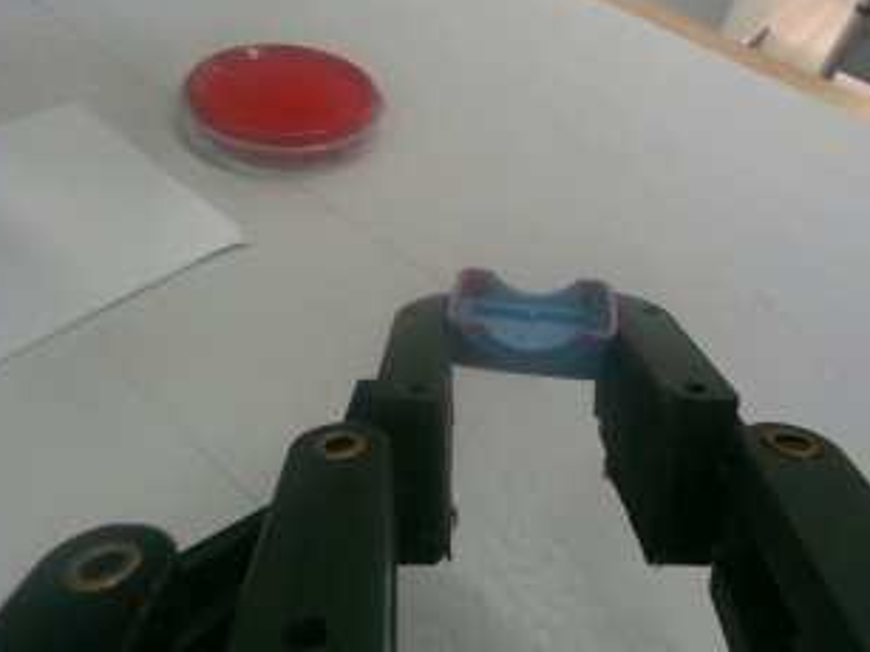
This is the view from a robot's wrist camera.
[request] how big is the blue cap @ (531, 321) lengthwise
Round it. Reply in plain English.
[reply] In real life, the blue cap @ (531, 321) is about 2 centimetres long.
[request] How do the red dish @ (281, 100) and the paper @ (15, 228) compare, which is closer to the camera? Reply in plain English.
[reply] Measured from the camera, the closer of the red dish @ (281, 100) and the paper @ (15, 228) is the paper.
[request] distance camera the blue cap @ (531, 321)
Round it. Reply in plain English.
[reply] In this image, the depth of the blue cap @ (531, 321) is roughly 8 centimetres.
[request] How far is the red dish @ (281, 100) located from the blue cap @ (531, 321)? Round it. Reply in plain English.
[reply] The direct distance between the red dish @ (281, 100) and the blue cap @ (531, 321) works out to 20 centimetres.
